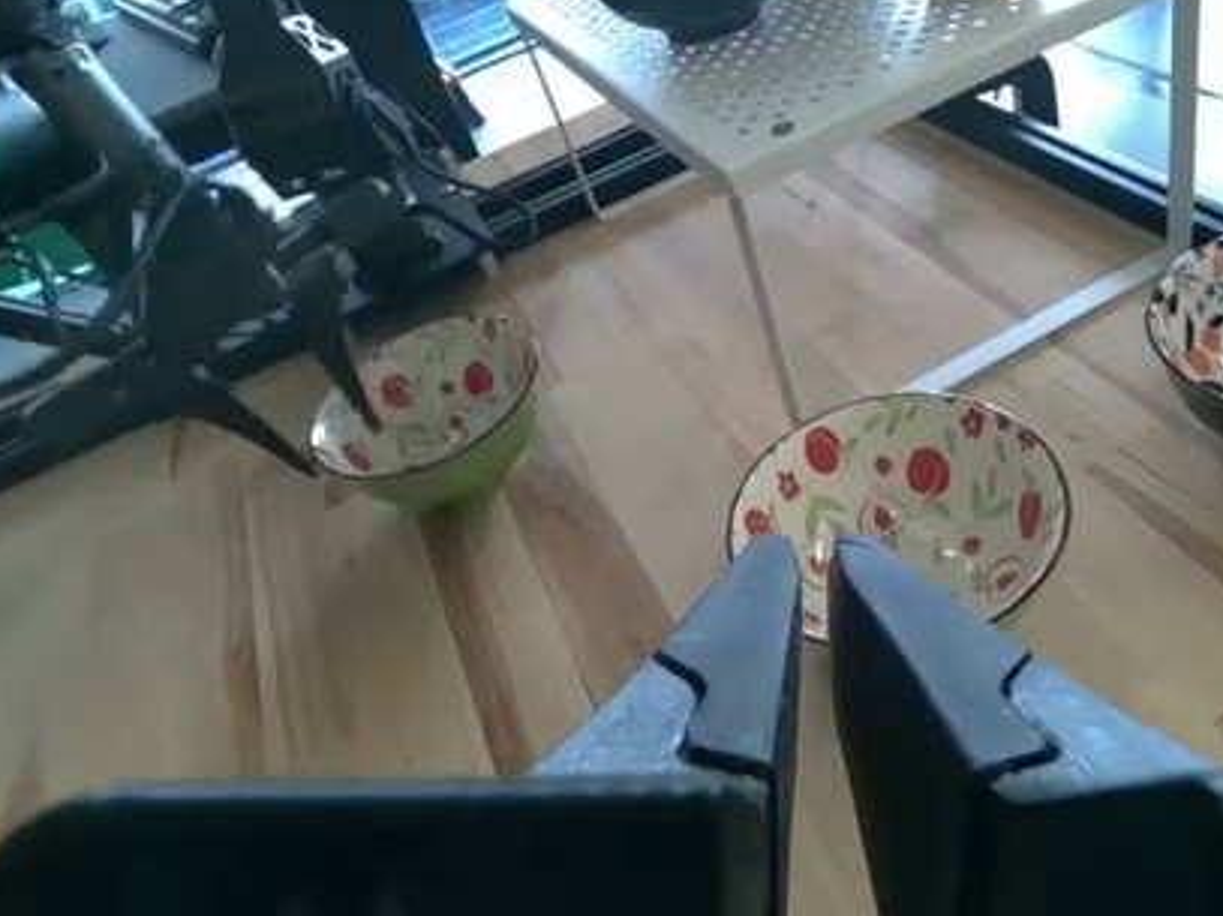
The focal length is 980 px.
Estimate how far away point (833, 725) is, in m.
0.353
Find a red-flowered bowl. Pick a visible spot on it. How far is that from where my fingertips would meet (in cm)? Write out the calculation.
Where the fingertips would meet: at (822, 570), depth ≈ 10.9 cm
Red-flowered bowl: at (921, 473), depth ≈ 39.7 cm
Forward = object depth - fingertip depth = 39.7 - 10.9 = 28.8 cm
Right of the fingertips ≈ 6.8 cm
Down from the fingertips ≈ 0.9 cm
Straight-line distance = √(forward² + right² + down²) = √(28.8² + 6.8² + 0.9²) = 29.6 cm
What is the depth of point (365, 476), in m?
0.454
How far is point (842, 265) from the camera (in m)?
0.572
